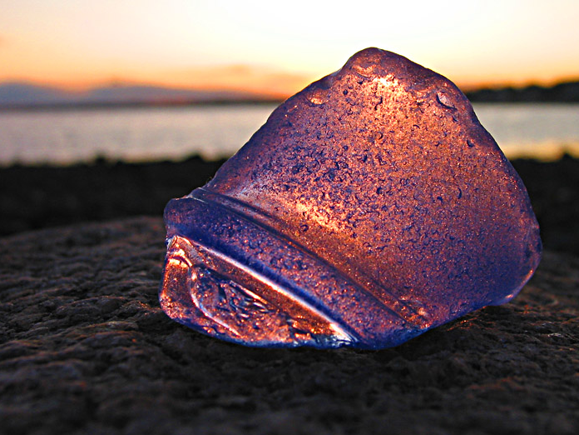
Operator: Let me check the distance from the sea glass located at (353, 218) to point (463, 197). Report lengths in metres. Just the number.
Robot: 0.010
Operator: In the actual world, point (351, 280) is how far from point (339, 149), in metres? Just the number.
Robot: 0.012
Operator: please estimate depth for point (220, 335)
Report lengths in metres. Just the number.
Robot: 0.062
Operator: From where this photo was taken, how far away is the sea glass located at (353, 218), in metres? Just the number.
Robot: 0.066
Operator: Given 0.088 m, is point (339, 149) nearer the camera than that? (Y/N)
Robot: Y
